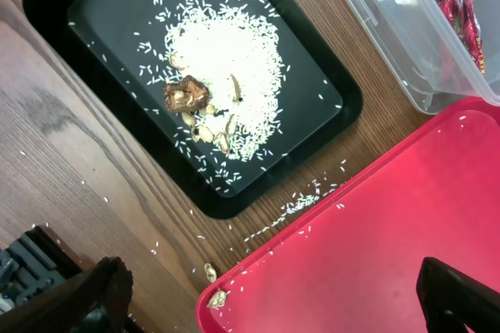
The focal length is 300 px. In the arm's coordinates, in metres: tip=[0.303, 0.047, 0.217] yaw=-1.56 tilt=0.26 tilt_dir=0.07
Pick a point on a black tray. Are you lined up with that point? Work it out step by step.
Black tray: pixel (93, 42)
Spot straight below the gripper: (277, 157)
Error right in the image ≈ -0.185 m
Error up in the image ≈ 0.116 m
Image right, in the arm's axes = (cos(yaw), sin(yaw)) = (cos(-1.56), sin(-1.56)) = (0.011, -1.000)
Image up, in the arm's axes = (-sin(yaw), cos(yaw)) = (1.000, 0.011)
Move = error right × image right + error up × image up = -0.185 × (0.011, -1.000) + 0.116 × (1.000, 0.011) = (0.114, 0.186) m
Goal = tip + move = (0.303, 0.047) + (0.114, 0.186) = (0.417, 0.233) m
Length of the move = √(0.114² + 0.186²) = 0.218 m
Lined up (within 0.02 m)? 0.218 ≥ 0.02, so no
